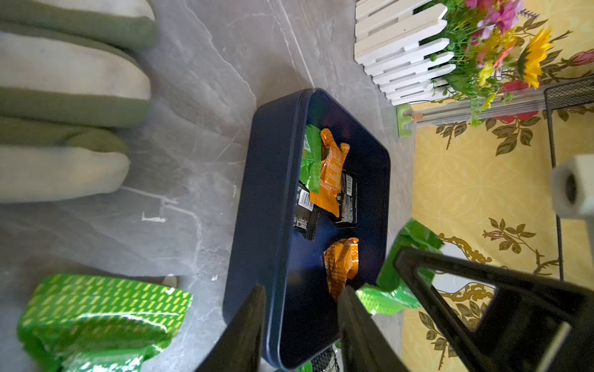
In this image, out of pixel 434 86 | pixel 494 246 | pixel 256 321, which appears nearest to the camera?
pixel 256 321

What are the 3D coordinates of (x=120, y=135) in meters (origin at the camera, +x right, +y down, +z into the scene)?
(-0.099, -0.024, 0.115)

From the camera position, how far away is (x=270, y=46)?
0.199m

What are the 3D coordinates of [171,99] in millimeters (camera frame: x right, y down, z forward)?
(-82, -49, 134)

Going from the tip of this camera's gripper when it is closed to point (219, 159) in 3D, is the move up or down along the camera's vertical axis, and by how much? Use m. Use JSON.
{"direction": "up", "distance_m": 0.066}

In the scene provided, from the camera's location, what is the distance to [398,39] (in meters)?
0.290

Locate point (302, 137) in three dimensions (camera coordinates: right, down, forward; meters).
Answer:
(0.003, -0.028, 0.145)

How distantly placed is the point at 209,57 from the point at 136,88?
0.207 feet

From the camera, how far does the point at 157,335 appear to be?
122 millimetres

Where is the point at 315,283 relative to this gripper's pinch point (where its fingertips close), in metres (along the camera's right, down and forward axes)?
(0.020, 0.063, 0.148)

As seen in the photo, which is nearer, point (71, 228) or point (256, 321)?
point (256, 321)

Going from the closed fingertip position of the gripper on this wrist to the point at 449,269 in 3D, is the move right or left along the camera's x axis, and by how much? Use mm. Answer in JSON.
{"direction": "right", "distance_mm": 89}

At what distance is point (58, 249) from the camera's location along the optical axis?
0.098 m

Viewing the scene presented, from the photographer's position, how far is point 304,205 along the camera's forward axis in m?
0.211

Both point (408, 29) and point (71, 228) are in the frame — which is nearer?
point (71, 228)

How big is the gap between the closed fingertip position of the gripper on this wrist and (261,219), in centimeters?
6.6

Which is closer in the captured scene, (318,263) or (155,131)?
(155,131)

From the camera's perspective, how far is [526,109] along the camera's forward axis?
53.2cm

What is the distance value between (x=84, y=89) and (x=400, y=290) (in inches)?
8.21

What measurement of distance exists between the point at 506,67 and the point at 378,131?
0.200 m

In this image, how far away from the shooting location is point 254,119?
0.181 metres

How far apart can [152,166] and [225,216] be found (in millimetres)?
59

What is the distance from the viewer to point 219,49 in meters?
0.159

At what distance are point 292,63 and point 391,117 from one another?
329 mm

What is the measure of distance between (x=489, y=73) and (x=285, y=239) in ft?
1.311

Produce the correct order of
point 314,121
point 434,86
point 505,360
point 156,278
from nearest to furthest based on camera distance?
point 505,360 → point 156,278 → point 314,121 → point 434,86

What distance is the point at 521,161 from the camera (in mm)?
526
